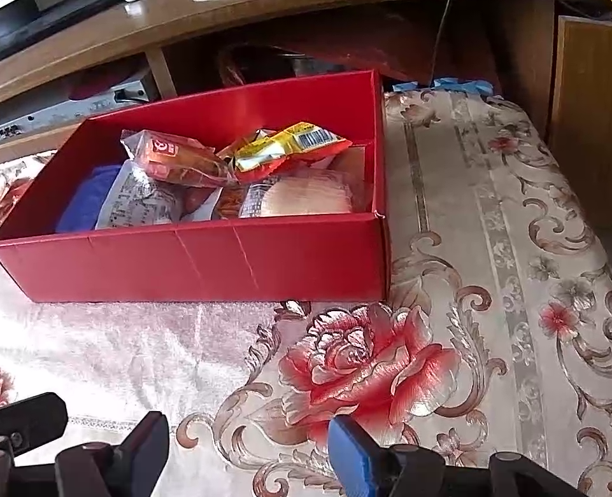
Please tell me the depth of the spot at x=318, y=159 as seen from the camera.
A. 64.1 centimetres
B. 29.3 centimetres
B. 29.3 centimetres
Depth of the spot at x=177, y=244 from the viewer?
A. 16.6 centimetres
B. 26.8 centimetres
B. 26.8 centimetres
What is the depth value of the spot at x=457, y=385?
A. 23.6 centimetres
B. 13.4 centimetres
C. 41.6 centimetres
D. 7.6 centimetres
A. 23.6 centimetres
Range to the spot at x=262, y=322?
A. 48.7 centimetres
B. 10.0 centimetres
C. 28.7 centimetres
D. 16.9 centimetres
C. 28.7 centimetres
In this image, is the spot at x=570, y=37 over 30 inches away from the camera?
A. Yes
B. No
B. No
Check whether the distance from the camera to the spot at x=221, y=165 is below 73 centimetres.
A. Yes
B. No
A. Yes
